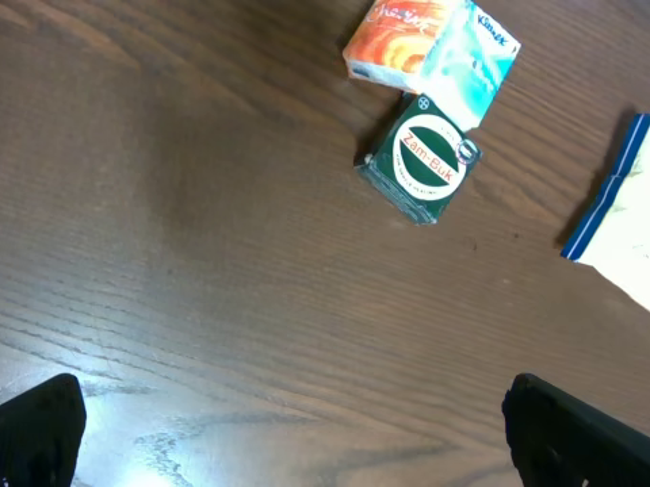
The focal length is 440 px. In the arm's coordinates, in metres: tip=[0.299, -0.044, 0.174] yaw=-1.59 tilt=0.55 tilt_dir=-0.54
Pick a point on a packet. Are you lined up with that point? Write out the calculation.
Packet: pixel (646, 237)
Going straight down, the gripper lands at: (201, 303)
Error right in the picture ≈ 0.362 m
Error up in the picture ≈ 0.047 m
Picture right, in the arm's axes = (cos(yaw), sin(yaw)) = (cos(-1.59), sin(-1.59)) = (-0.019, -1.000)
Picture up, in the arm's axes = (-sin(yaw), cos(yaw)) = (1.000, -0.019)
Move = error right × picture right + error up × picture up = 0.362 × (-0.019, -1.000) + 0.047 × (1.000, -0.019) = (0.040, -0.363) m
Goal = tip + move = (0.299, -0.044) + (0.040, -0.363) = (0.339, -0.407) m
Distance to move = √(0.040² + (-0.363)²) = 0.365 m
Lined up (within 0.02 m)? 0.365 ≥ 0.02, so no
